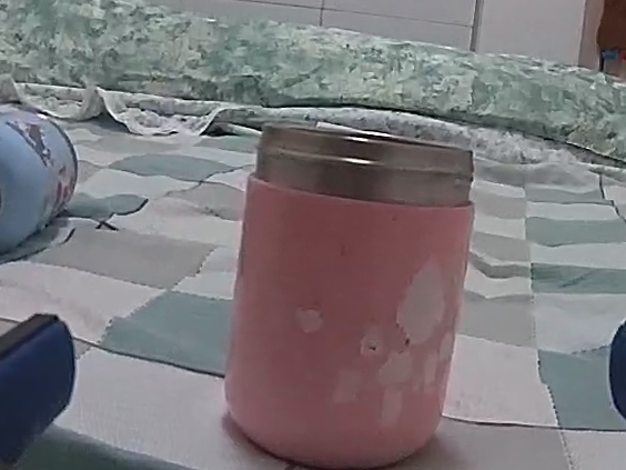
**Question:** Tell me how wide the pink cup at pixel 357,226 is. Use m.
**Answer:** 0.078

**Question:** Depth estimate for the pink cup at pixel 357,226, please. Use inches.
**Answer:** 10.5

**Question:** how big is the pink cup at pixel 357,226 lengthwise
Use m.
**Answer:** 0.115

